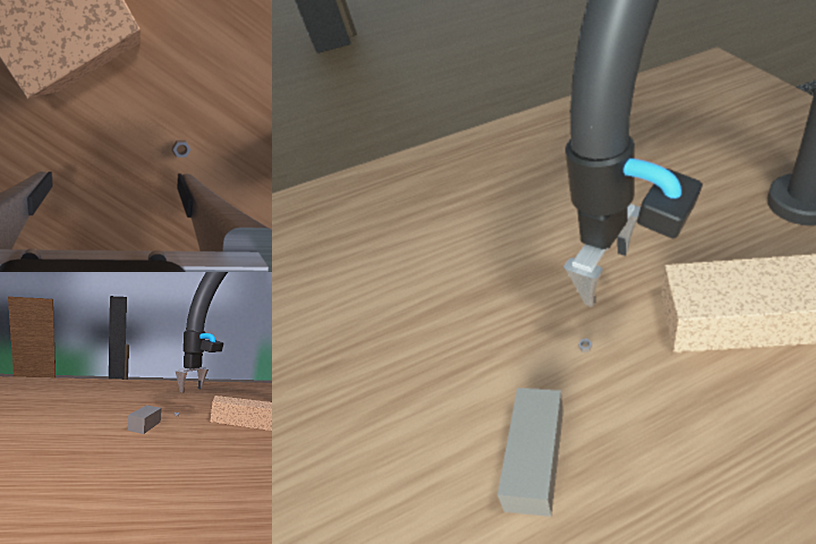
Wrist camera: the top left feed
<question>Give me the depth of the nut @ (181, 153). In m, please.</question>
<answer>Close to 0.189 m.</answer>
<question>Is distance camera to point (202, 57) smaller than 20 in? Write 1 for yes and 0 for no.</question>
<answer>1</answer>
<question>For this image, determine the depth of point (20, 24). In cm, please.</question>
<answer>It's 11.4 cm away.</answer>
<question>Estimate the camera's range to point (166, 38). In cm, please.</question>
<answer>Point (166, 38) sits about 16.5 cm away.</answer>
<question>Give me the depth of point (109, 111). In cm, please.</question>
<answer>Point (109, 111) sits about 18.3 cm away.</answer>
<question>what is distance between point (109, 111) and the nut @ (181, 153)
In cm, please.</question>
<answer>Around 7.1 cm.</answer>
